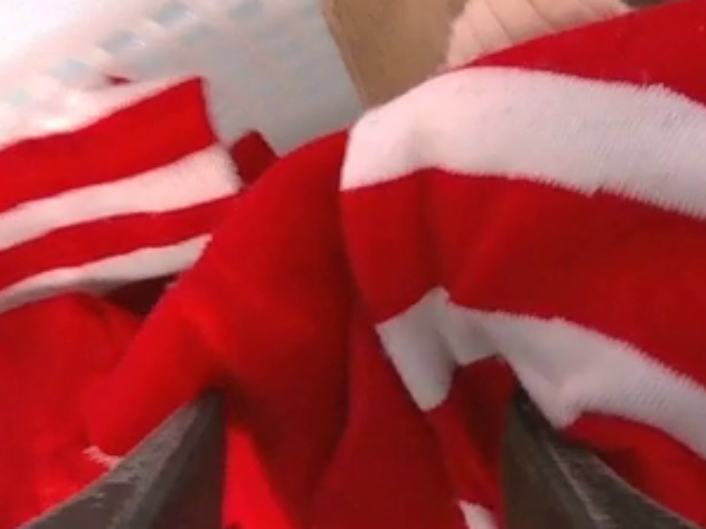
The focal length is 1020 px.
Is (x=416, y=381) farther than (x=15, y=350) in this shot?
No

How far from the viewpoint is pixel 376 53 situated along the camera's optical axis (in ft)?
0.585

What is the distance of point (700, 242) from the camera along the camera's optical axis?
11.2cm

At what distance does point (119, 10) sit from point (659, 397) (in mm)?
104

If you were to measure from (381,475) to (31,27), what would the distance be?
9.1cm

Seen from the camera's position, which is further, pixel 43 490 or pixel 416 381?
pixel 43 490

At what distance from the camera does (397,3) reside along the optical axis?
0.168 metres

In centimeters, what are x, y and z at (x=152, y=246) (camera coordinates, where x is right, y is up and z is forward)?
(-3.9, 0.3, 20.2)

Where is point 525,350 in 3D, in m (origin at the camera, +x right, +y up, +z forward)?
(0.020, -0.010, 0.121)

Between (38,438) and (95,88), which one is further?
(38,438)

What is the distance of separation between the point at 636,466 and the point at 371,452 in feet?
0.122

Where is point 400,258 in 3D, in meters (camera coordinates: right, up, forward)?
(0.006, 0.001, 0.128)

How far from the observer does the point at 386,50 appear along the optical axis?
0.578ft

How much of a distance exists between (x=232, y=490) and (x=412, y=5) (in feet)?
0.261

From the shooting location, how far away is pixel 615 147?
0.372 ft

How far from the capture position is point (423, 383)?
0.435ft

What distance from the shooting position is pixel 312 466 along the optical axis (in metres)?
0.142

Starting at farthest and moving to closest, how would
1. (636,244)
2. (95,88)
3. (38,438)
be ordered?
(38,438)
(95,88)
(636,244)

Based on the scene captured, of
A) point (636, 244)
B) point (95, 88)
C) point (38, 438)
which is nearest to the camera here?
point (636, 244)

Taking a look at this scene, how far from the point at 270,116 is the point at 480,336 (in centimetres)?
11.2

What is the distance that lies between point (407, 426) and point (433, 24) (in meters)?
0.061

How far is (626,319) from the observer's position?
0.114 metres

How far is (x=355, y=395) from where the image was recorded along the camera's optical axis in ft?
0.454
